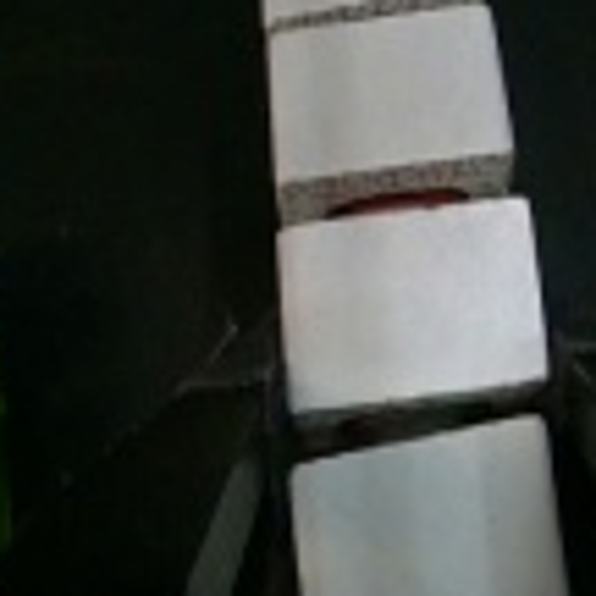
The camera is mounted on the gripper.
Is the sushi roll at <405, 278> farther from the camera than pixel <162, 571>, or is it the other way around? -> sushi roll at <405, 278>
If I'm looking through this camera, how far away is pixel <549, 361>? I need it in cm. -> 11.8
Find the distance between pixel <195, 339> and the camera. I need it in cm. -> 19.2
Guess how far pixel <30, 217> is from the lens. I need it in cm. -> 20.2
Give the depth of pixel <124, 339> relative to the camera. I need it in cm. -> 19.4
How much is the distance from the sushi roll at <405, 278> to pixel <162, 571>? I need it in cm. -> 5.4
Taking depth into account, what's the distance between pixel <2, 146> and pixel <140, 223>? I need it in cm. -> 3.7
